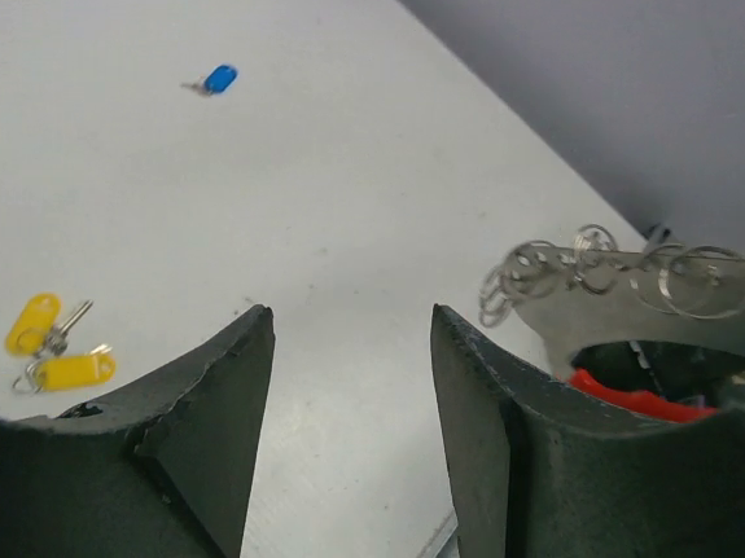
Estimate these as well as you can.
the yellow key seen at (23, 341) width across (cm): 2.4
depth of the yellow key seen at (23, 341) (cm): 35.0
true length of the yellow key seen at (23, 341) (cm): 4.8
